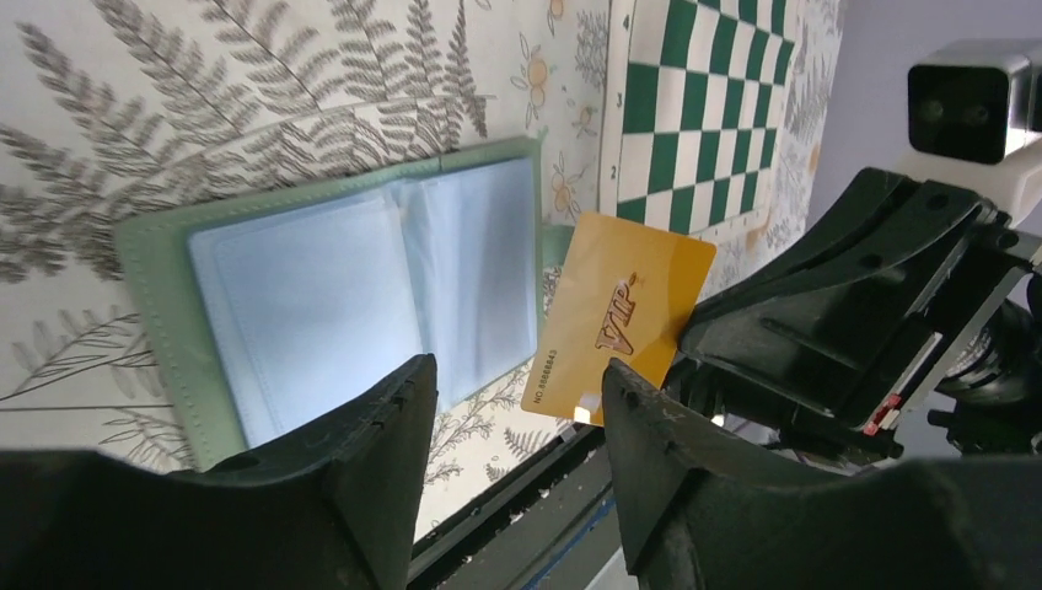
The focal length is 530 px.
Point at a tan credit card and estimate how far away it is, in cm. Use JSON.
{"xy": [634, 271], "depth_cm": 19.8}
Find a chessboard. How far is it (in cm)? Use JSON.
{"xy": [699, 54], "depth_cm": 33.7}
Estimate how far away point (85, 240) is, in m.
0.120
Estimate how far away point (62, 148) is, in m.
0.113
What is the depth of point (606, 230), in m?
0.195
